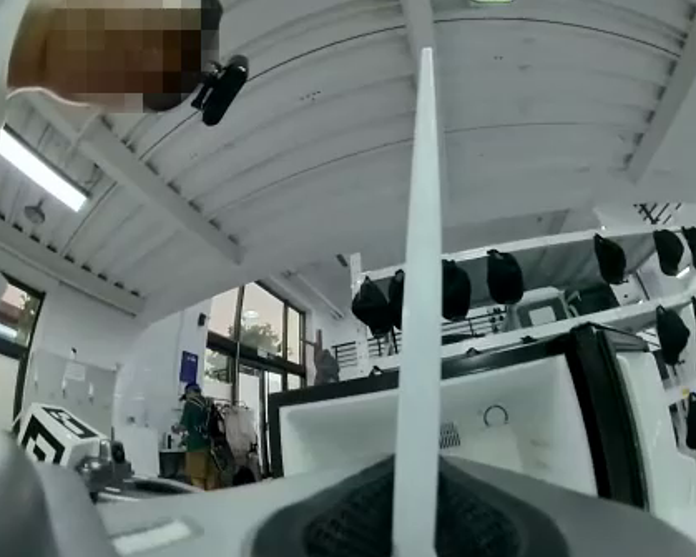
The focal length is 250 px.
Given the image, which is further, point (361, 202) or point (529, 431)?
point (361, 202)

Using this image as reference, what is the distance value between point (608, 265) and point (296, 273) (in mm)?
5554

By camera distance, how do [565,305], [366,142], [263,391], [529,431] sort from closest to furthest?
[529,431] → [565,305] → [366,142] → [263,391]

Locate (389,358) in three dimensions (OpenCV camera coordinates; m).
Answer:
(0.158, 0.318, 0.955)

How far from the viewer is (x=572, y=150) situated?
1466 millimetres

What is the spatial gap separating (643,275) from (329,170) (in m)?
2.45

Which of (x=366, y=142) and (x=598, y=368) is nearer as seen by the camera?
(x=598, y=368)

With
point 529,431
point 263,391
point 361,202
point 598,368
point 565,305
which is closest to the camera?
point 598,368

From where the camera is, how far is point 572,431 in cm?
17.3

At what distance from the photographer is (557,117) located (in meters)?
1.30

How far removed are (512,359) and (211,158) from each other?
214.3cm

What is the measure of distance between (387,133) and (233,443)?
418.5 cm

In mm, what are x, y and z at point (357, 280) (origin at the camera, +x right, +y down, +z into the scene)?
(45, 7, 1199)

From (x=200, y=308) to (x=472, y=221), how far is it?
3940 millimetres

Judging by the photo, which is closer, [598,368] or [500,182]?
[598,368]

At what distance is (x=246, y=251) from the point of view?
2.51m

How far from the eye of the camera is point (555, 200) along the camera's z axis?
172.1cm

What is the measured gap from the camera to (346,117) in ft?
5.10

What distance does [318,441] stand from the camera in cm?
33.5

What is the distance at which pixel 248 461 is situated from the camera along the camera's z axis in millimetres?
3228

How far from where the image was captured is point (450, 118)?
4.947ft

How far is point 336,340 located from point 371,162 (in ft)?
19.60

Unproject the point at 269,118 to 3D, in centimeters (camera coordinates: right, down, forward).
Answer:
(-53.2, -101.6, 155.1)
